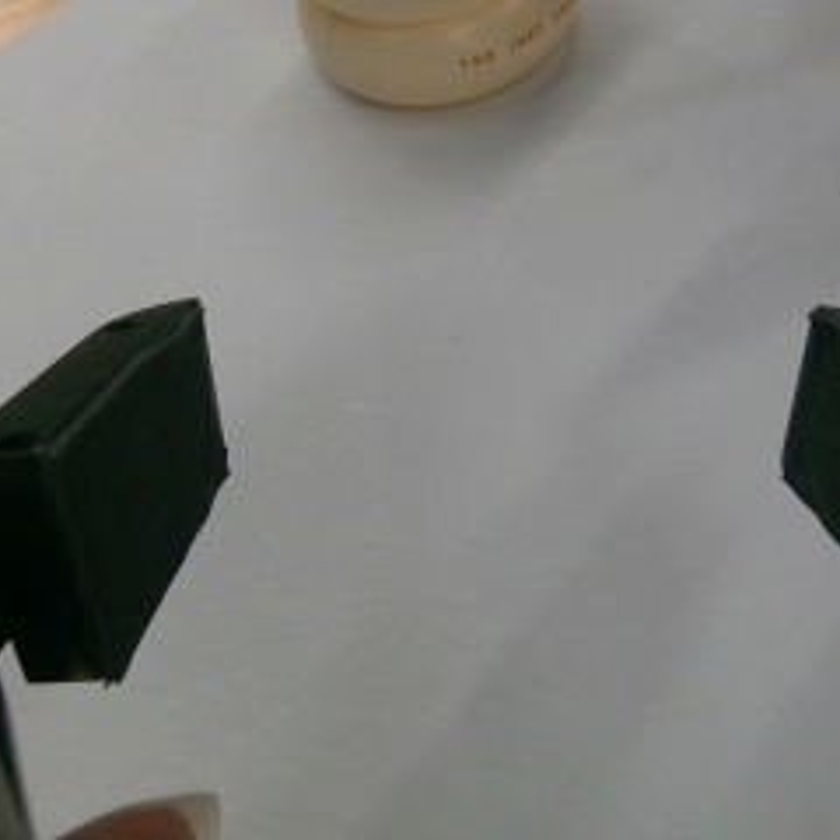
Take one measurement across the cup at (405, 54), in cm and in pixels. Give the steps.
Physical size ≈ 8.2 cm
Endpoints: (313, 54), (551, 54)
Size in the image = 551 - 313 = 238 px
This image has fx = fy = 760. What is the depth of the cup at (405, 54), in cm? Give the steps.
Distance = focal length × physical size / size in the image = 760 × 8.2 / 238 = 26.2 cm
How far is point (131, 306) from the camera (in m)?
0.25
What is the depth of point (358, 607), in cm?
18.5
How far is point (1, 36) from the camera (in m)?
0.37
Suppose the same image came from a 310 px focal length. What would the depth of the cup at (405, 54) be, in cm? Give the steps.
Distance = focal length × physical size / size in the image = 310 × 8.2 / 238 = 10.7 cm
